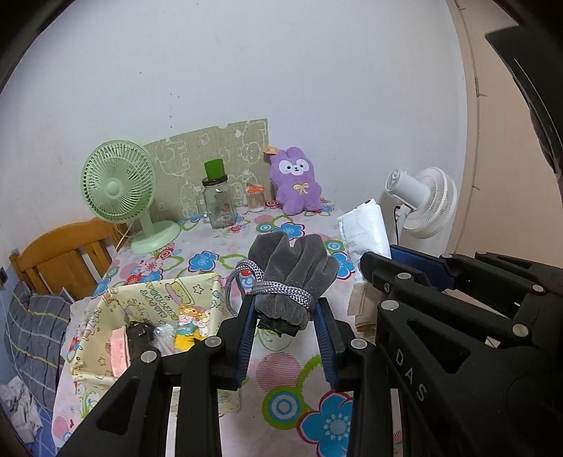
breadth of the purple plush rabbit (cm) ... 11.9
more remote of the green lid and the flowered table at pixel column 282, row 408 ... green lid
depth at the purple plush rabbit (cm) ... 59.6
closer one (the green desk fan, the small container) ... green desk fan
